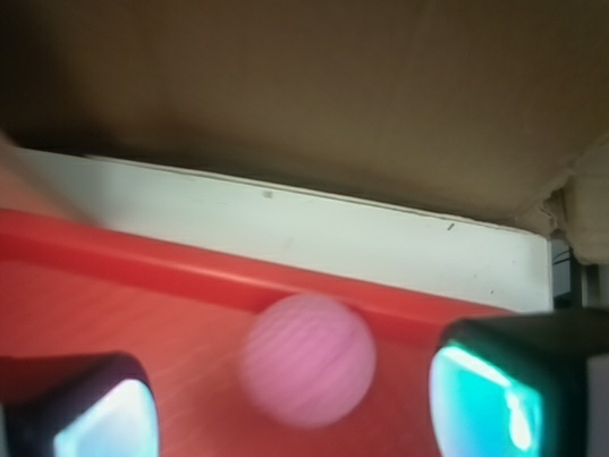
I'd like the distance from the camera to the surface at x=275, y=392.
105 mm

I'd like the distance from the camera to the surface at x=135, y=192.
171 mm

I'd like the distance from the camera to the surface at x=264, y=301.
142 mm

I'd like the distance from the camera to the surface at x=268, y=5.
108 mm

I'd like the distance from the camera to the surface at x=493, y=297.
153 mm

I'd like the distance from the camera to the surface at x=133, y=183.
173 mm

